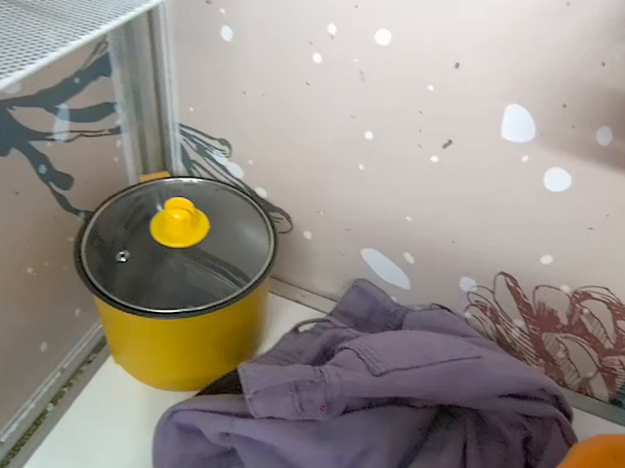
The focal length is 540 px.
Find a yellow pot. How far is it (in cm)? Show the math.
Pixel: (179, 241)
Opposite edges: (147, 182), (226, 372)
Size in pixels = √((226 - 147)² + (372 - 182)²) = 206 px
Actual size ≈ 18.6 cm
Depth = focal length · actual size / size in pixels = 540 · 18.6 / 206 = 48.8 cm
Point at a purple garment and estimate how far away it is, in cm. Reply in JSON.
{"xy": [387, 427], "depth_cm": 40.3}
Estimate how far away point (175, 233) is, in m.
0.457
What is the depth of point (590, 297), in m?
0.542
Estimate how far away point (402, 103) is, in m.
0.486
